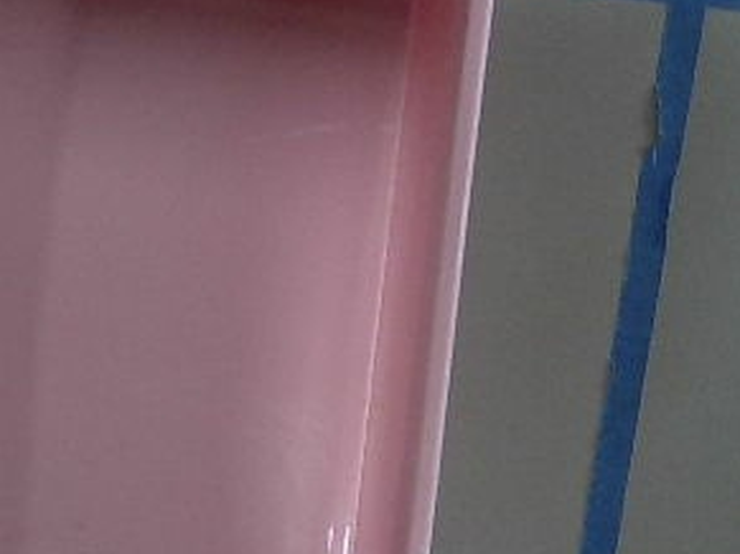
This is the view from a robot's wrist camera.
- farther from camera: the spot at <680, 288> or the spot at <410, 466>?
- The spot at <680, 288>
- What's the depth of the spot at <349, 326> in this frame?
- Approx. 34.4 centimeters
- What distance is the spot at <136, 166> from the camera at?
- Approx. 33.7 centimeters
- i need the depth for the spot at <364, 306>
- Approx. 34.4 centimeters
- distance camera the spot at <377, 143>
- Approx. 33.9 centimeters
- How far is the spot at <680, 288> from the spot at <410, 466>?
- Approx. 12.8 centimeters
